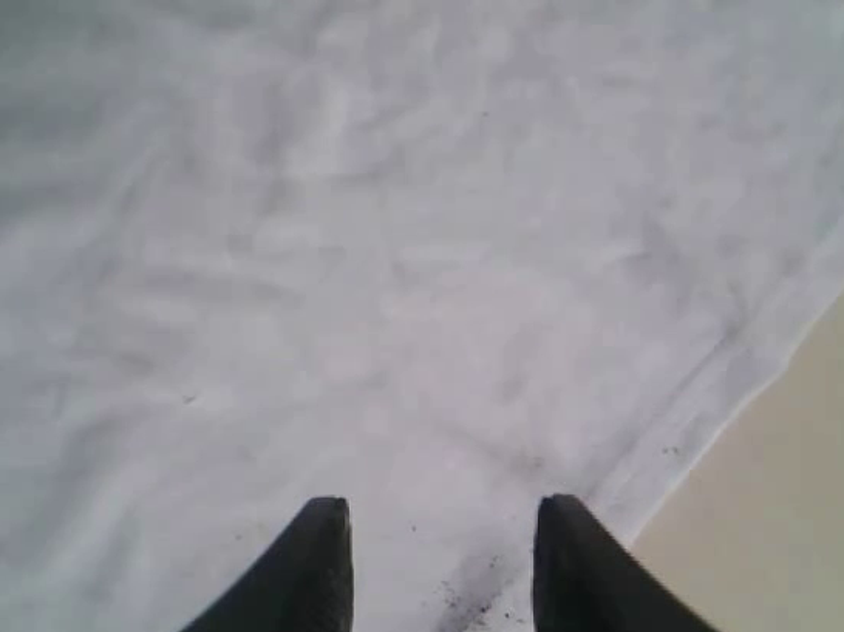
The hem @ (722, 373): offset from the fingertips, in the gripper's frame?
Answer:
9.5 centimeters right, 2.6 centimeters down, 13.6 centimeters forward
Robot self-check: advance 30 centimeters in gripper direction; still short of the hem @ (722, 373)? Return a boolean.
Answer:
False
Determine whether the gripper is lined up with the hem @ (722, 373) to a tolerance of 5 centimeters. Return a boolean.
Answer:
False
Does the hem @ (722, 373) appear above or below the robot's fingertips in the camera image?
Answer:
Above
